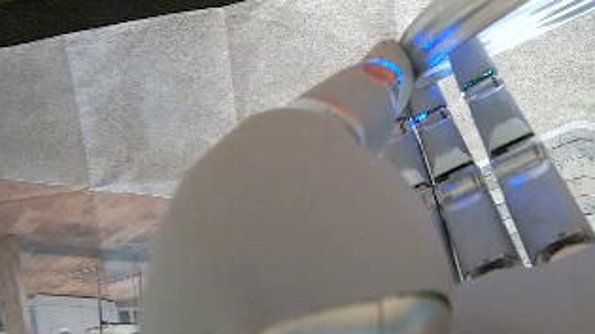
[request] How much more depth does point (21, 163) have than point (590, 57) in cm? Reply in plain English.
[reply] The range offset of point (21, 163) beyond point (590, 57) is 31.4 cm.
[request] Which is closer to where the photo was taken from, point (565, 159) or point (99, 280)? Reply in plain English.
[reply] Of point (565, 159) and point (99, 280), nearest the camera position is point (565, 159).
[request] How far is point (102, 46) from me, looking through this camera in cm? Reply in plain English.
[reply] From the look of it, point (102, 46) is 62.3 cm from the camera.
